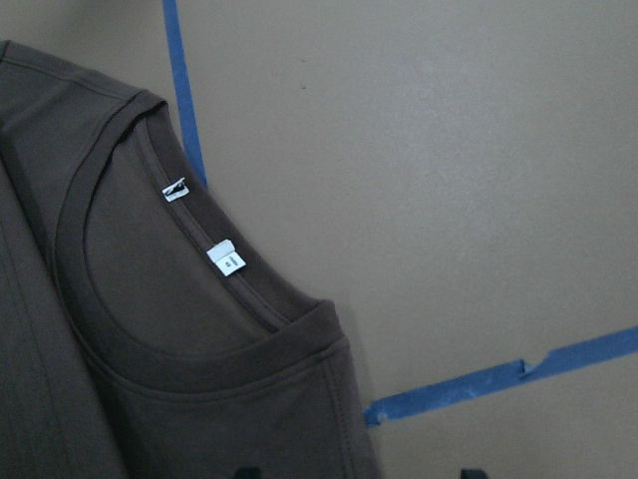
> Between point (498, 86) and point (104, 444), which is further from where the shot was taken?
Point (498, 86)
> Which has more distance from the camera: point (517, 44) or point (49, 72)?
Point (49, 72)
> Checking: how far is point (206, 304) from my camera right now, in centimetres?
23.5 cm
